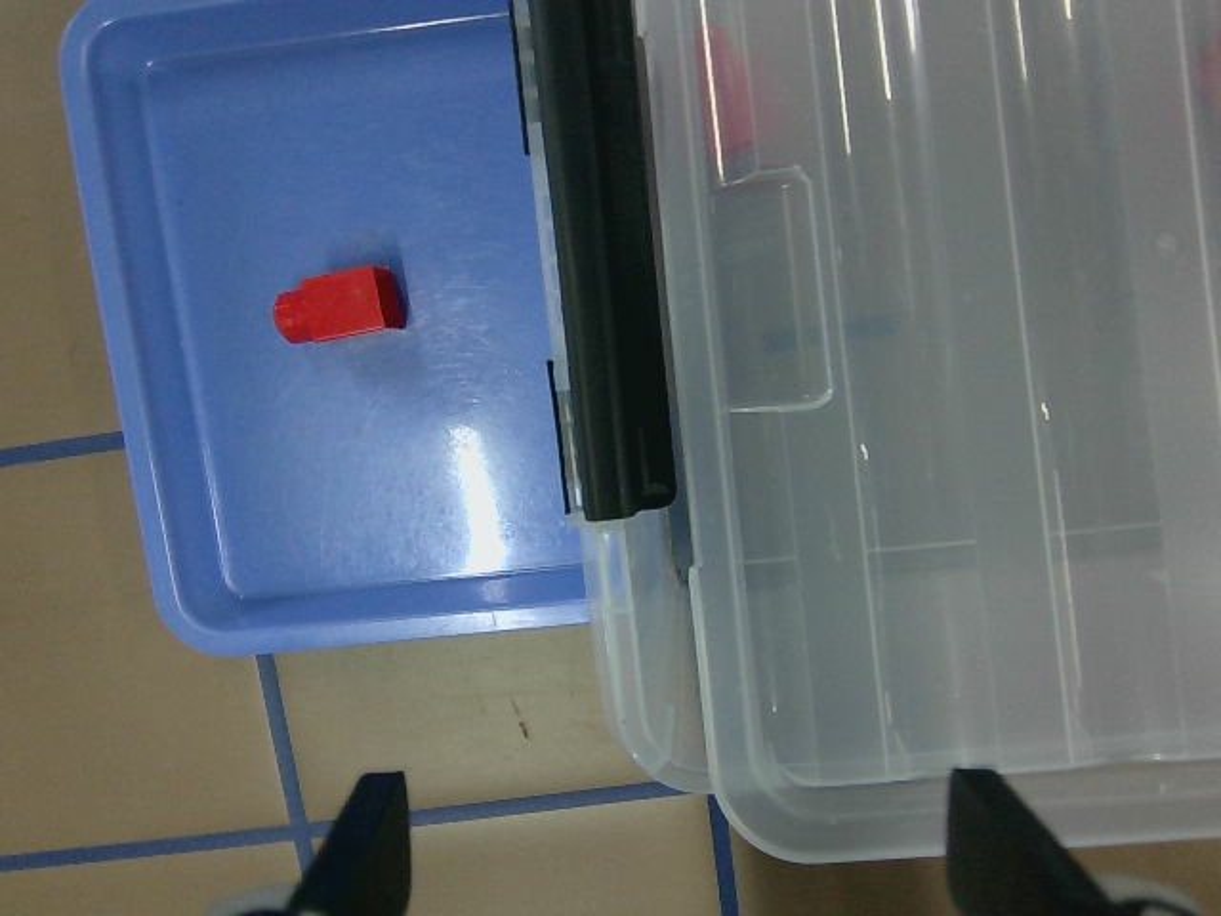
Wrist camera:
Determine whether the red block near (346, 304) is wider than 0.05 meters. no
